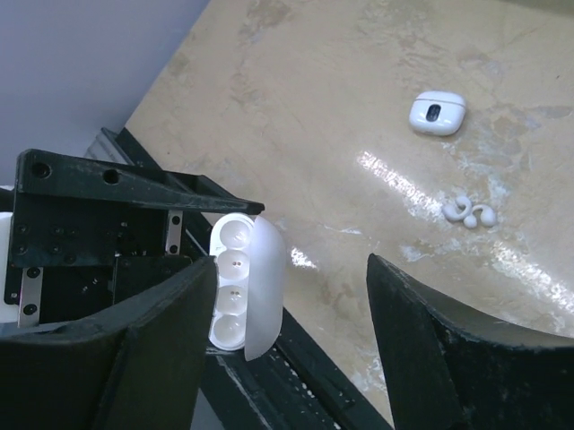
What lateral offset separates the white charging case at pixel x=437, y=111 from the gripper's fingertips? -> 147 mm to the right
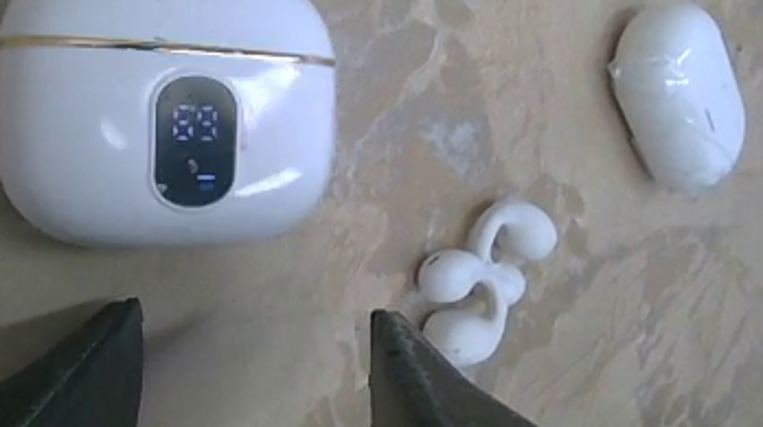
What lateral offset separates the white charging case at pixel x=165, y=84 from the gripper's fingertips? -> 11 mm to the left
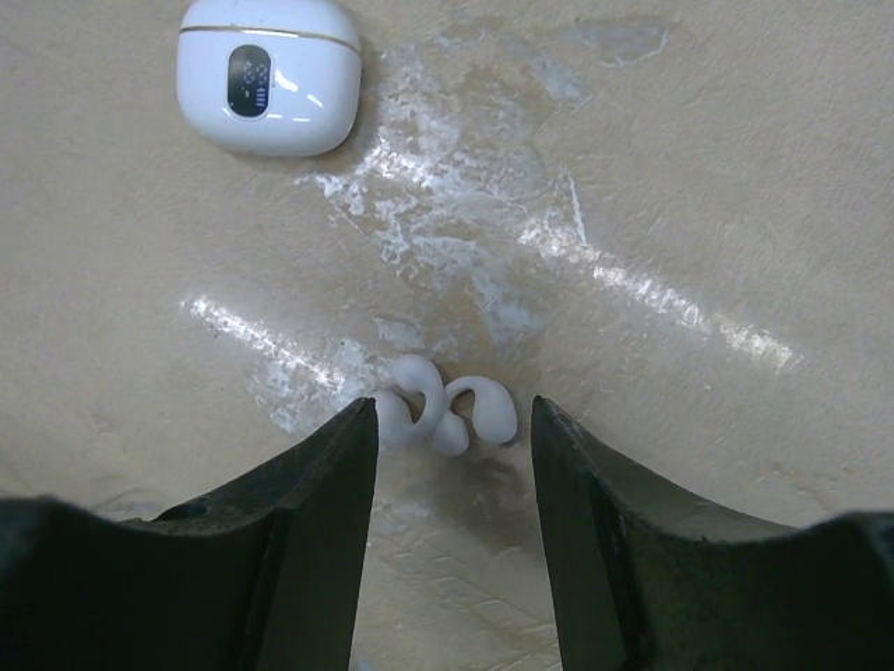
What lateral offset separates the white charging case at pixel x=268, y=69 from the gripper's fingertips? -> 51 mm to the left
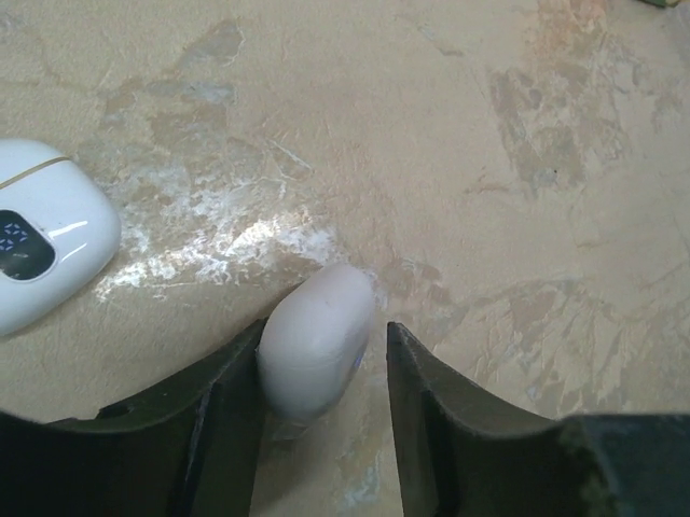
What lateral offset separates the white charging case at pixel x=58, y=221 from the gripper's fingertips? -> 72 mm to the left
